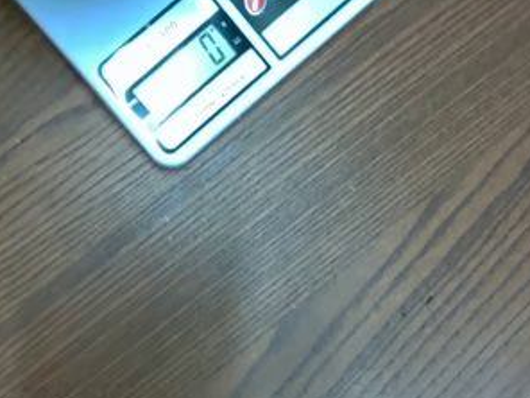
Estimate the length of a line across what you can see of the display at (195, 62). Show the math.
True size ~ 5.3 cm
Opposite edges: (145, 107), (226, 36)
Apparent size = sqrt((226 - 145)**2 + (107 - 36)**2) = 108 px
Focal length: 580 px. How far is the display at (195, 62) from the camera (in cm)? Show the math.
Distance from the camera = focal length * true size / apparent size = 580 * 5.3 / 108 = 28.5 cm
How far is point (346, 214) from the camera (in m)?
0.305
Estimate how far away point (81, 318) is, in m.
0.302
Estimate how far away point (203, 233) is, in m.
0.304
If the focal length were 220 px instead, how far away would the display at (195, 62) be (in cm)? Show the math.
Distance from the camera = focal length * true size / apparent size = 220 * 5.3 / 108 = 10.8 cm
